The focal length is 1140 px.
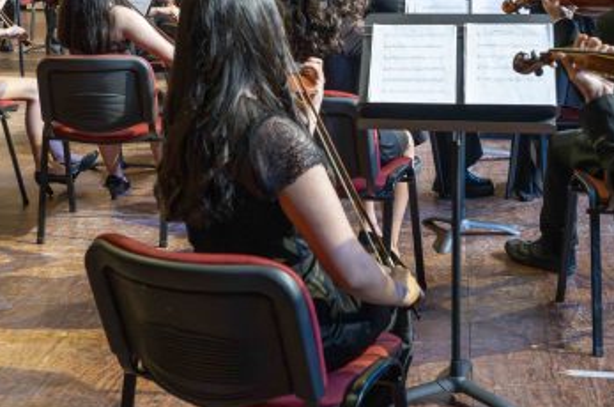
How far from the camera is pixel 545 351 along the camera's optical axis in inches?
134

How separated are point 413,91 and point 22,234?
2263mm

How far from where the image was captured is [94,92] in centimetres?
423

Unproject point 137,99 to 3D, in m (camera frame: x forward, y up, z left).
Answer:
(4.27, 0.39, 0.64)

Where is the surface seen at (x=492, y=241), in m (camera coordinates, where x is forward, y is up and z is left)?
(4.36, -0.14, -0.70)

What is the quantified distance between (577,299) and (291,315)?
2103 millimetres

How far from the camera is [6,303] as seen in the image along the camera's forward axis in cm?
387

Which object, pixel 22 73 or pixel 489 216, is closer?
pixel 489 216

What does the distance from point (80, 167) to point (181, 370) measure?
11.4 feet

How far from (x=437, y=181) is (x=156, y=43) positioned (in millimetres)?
1365

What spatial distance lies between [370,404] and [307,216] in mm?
460

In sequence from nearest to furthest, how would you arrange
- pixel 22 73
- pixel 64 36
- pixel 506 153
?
pixel 64 36, pixel 506 153, pixel 22 73

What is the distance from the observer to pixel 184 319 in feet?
6.47

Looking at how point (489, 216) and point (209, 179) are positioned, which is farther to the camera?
point (489, 216)

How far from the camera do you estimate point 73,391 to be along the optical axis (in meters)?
3.19

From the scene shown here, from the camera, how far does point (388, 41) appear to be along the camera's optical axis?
119 inches

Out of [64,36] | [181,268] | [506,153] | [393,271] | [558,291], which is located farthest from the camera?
[506,153]

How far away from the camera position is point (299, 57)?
375 cm

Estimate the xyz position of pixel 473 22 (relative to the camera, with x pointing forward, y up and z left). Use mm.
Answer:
(3022, 482, -442)

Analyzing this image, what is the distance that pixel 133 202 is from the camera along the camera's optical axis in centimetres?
505

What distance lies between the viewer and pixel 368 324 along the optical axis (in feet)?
7.51

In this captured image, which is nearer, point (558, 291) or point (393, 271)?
point (393, 271)

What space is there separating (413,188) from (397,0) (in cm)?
87
